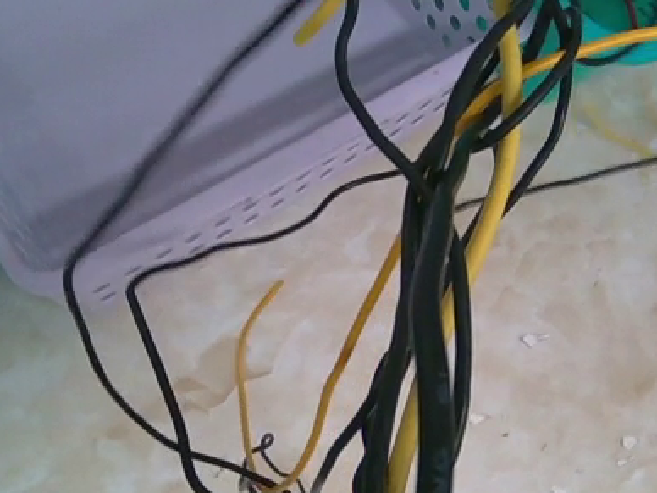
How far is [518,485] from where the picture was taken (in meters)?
0.313

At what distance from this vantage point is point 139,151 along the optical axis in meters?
0.356

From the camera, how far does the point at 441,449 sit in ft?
0.196

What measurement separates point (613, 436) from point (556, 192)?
13.8cm

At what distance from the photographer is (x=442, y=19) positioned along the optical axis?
0.369m

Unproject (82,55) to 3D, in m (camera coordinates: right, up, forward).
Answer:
(-0.130, 0.101, 0.372)

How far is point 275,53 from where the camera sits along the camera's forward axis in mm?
384

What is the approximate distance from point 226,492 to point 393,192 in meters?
0.175

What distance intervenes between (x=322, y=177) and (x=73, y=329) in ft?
0.464

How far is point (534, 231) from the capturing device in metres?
0.363

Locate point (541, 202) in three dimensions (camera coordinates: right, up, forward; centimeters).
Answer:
(12.0, 2.5, 37.0)

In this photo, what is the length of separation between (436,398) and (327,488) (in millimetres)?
262

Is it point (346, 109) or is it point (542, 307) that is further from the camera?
point (346, 109)

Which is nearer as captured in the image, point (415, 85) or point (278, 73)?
point (415, 85)

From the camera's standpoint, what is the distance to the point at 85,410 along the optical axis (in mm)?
310

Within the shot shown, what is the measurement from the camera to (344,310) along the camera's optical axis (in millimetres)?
338

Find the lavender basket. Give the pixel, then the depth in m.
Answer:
(33, 38), 0.373 m

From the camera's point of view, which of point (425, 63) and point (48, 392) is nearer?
point (48, 392)
